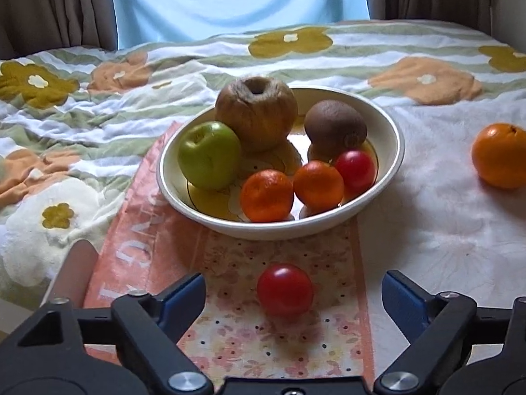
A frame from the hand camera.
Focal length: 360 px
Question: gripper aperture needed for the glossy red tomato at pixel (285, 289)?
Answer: 3.3 centimetres

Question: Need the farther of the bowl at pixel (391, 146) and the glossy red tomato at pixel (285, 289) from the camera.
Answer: the bowl

